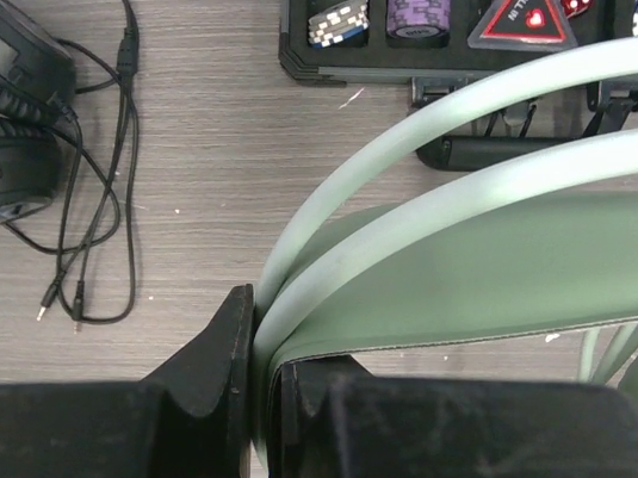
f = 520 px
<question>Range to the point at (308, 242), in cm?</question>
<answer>10.9 cm.</answer>
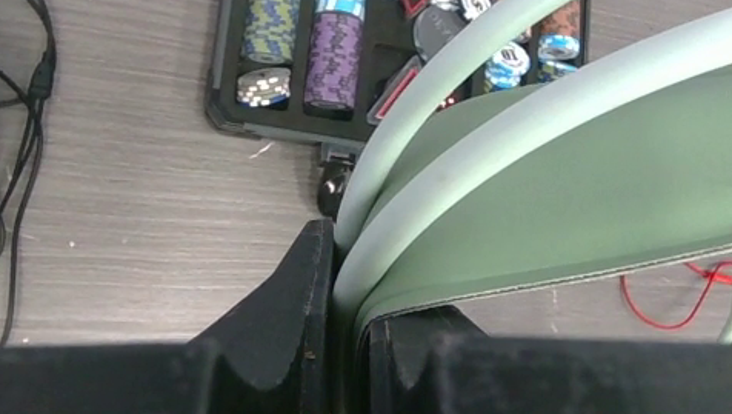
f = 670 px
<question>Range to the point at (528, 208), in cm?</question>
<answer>9.5 cm.</answer>
